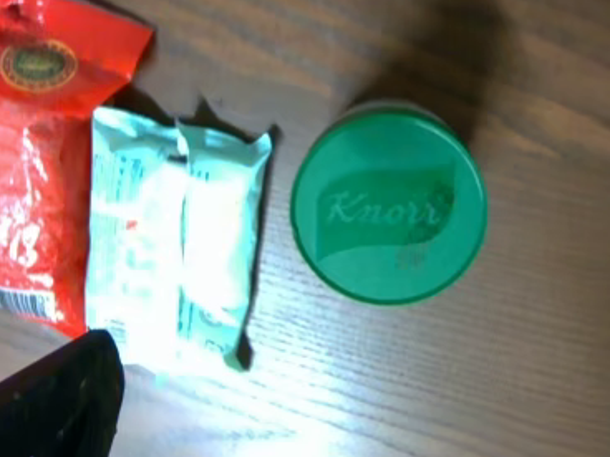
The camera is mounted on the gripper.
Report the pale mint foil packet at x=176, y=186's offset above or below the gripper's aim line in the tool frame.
0.035 m down

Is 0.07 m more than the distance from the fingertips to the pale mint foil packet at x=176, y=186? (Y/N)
N

